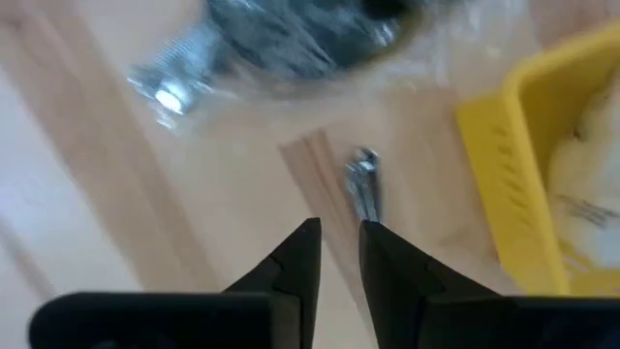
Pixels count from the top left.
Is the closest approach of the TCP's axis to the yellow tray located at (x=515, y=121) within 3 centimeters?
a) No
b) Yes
a) No
